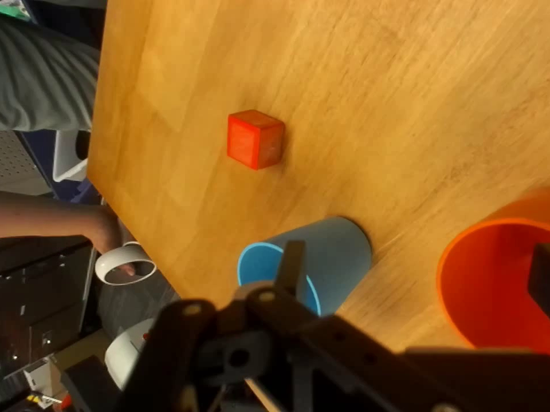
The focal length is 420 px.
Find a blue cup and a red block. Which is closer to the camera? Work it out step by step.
Blue cup: at (337, 259), depth ≈ 29.2 cm
Red block: at (256, 130), depth ≈ 32.5 cm
Depths: 29.2 < 32.5
Closer to the camera: blue cup
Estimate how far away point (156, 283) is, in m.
2.224
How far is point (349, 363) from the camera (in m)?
0.083
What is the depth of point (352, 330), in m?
0.094
